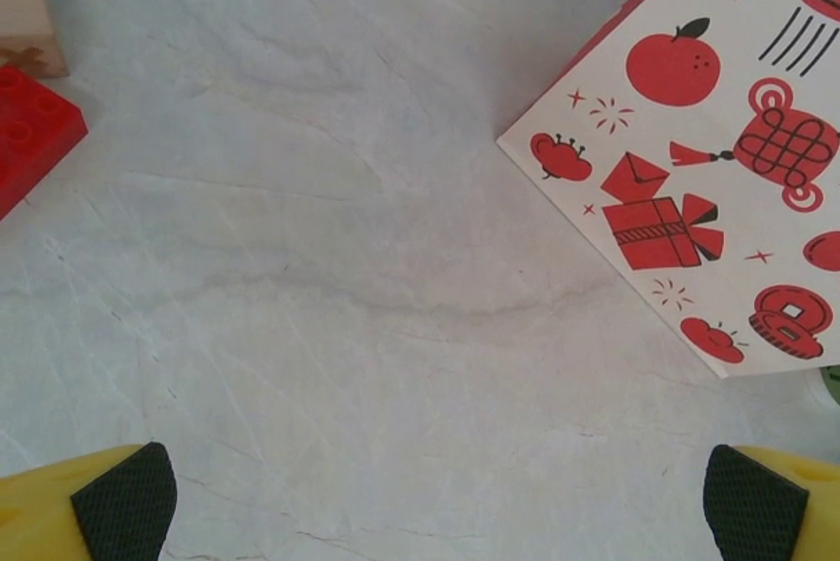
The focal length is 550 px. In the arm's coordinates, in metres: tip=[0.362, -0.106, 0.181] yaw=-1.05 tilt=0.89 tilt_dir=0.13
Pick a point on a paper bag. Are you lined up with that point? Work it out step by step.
Paper bag: pixel (734, 171)
Spot straight below the gripper: (276, 470)
Gap right in the picture: about 0.177 m
Gap up in the picture: about 0.129 m
Picture right, in the arm's axes = (cos(yaw), sin(yaw)) = (cos(-1.05), sin(-1.05)) = (0.498, -0.867)
Picture up, in the arm's axes = (-sin(yaw), cos(yaw)) = (0.867, 0.498)
Move = gap right * picture right + gap up * picture up = 0.177 * (0.498, -0.867) + 0.129 * (0.867, 0.498) = (0.200, -0.089) m
New position = tip + move = (0.362, -0.106) + (0.200, -0.089) = (0.562, -0.195) m
Length of the move = sqrt(0.200^2 + (-0.089)^2) = 0.219 m
Lined up (within 0.02 m)? 0.219 >= 0.02, so no
